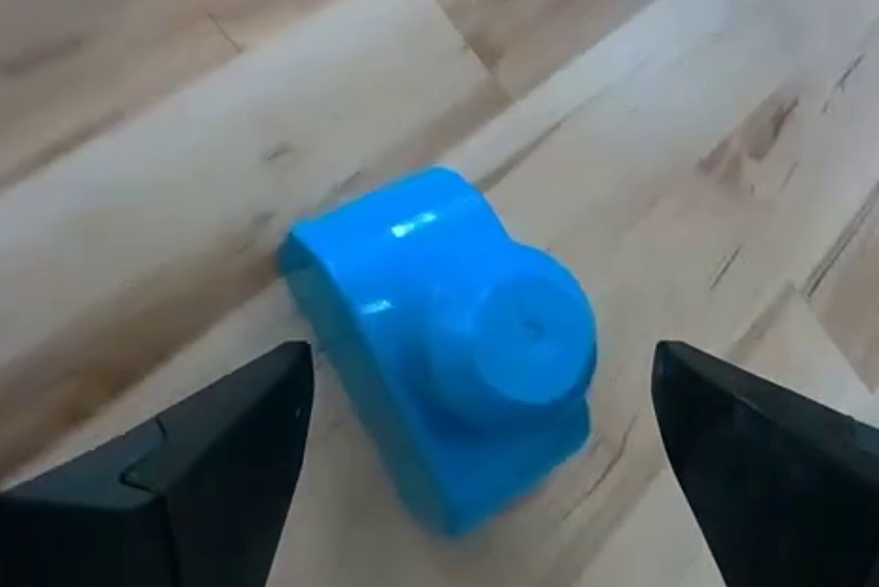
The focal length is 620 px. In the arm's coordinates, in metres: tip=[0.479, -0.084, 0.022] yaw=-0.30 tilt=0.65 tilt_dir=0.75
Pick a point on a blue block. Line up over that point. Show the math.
Blue block: at (448, 346)
Where the gripper would land: (489, 372)
Gap right in the picture ~ -0.016 m
Gap up in the picture ~ 0.002 m
Picture right, in the arm's axes = (cos(yaw), sin(yaw)) = (cos(-0.30), sin(-0.30)) = (0.955, -0.296)
Picture up, in the arm's axes = (-sin(yaw), cos(yaw)) = (0.296, 0.955)
Move = gap right * picture right + gap up * picture up = -0.016 * (0.955, -0.296) + 0.002 * (0.296, 0.955) = (-0.015, 0.007) m
Goal = tip + move = (0.479, -0.084) + (-0.015, 0.007) = (0.464, -0.077) m
Distance to move = sqrt((-0.015)**2 + 0.007**2) = 0.017 m
Lined up before moving (within 0.02 m)? 0.017 < 0.02, so yes
